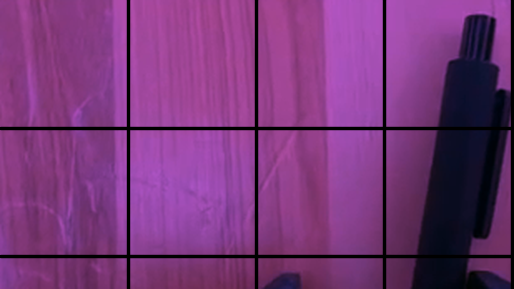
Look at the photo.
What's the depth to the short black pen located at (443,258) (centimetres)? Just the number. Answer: 9.3
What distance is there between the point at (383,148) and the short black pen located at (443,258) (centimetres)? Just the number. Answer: 2.5
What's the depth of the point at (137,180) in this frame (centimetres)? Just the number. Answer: 11.2
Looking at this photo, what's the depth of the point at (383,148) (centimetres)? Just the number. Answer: 10.6
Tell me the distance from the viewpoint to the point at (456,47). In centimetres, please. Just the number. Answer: 10.5
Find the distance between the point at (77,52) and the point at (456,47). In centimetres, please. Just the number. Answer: 7.6
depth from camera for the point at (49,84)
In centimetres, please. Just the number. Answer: 11.6
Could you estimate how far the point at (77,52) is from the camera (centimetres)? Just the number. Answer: 11.6
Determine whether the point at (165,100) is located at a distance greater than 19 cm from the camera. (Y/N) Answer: N.
